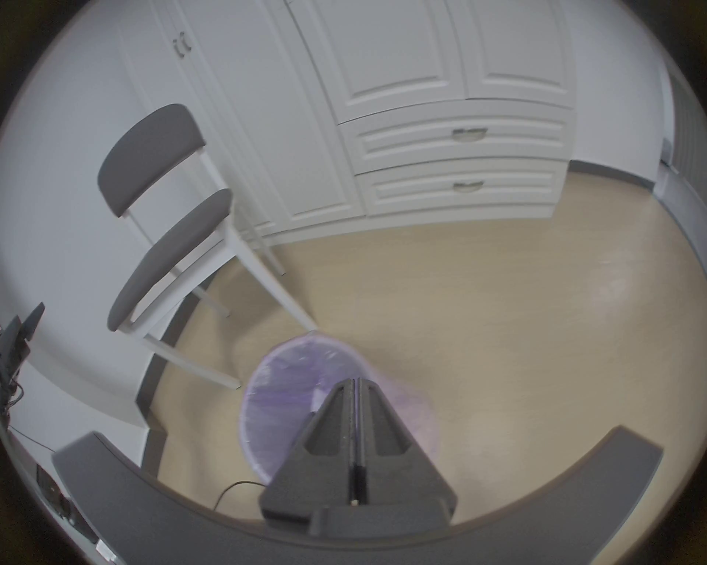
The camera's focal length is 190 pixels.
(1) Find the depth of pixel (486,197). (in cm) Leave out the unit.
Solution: 57.9
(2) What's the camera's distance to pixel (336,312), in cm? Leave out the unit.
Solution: 61.4
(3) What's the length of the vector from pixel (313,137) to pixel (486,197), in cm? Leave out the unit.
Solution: 65.3
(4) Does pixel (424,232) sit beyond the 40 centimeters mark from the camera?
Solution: Yes
